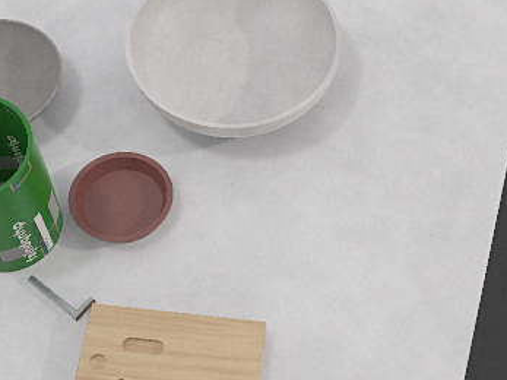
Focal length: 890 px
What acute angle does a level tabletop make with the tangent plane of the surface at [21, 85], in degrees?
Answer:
0°
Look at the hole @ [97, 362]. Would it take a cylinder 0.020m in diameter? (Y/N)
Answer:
N
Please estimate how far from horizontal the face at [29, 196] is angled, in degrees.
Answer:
89°
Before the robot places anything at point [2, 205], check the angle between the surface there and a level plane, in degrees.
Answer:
90°
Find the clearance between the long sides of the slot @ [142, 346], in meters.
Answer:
0.012m
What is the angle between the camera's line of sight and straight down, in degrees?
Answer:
32°
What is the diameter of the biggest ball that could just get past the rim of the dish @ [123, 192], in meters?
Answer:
0.072m
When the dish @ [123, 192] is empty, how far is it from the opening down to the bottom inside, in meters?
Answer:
0.011m
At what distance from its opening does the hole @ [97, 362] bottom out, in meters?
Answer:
0.004m
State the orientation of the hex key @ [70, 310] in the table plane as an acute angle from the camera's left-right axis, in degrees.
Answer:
39°
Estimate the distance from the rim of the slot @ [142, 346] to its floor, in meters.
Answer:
0.005m
